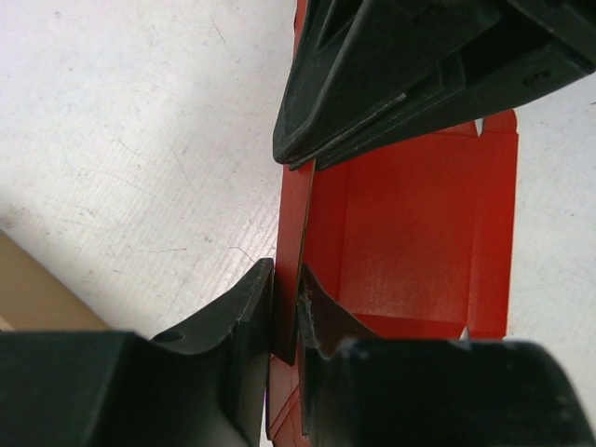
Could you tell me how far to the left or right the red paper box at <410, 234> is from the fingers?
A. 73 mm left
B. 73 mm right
B.
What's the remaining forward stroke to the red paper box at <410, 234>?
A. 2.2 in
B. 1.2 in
A.
